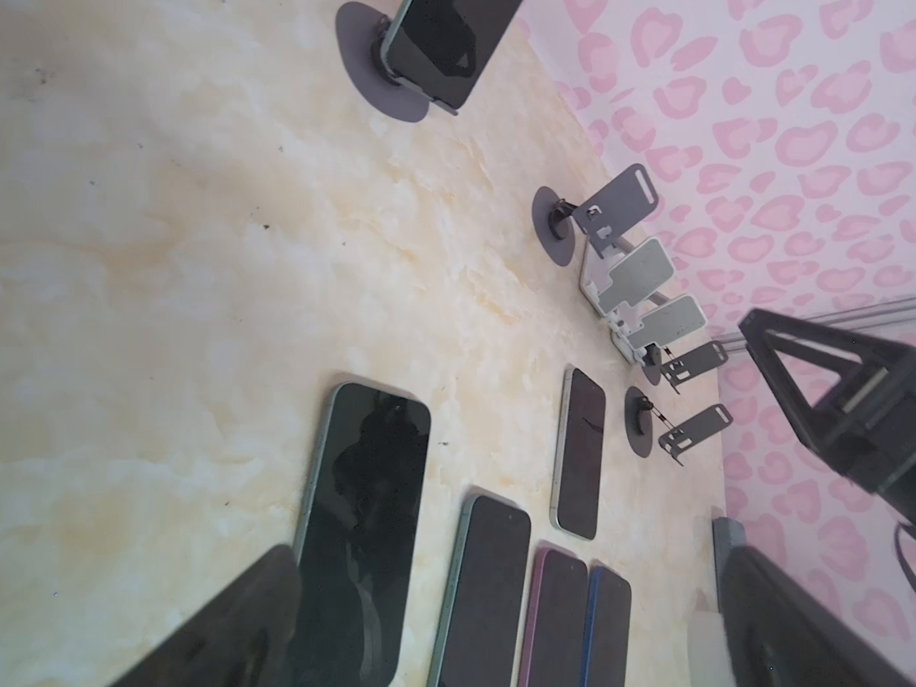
up or down in the picture so the gripper points at the grey stand at pixel <362, 22> up
What direction, left or right, puts the gripper in line with the phone at pixel <362, 498>? left
how far is the phone at pixel <362, 498> in front of gripper along the direction its pointing 11.5cm
how much to nudge the hand left or right for the grey stand at pixel <362, 22> 11.0cm to the left
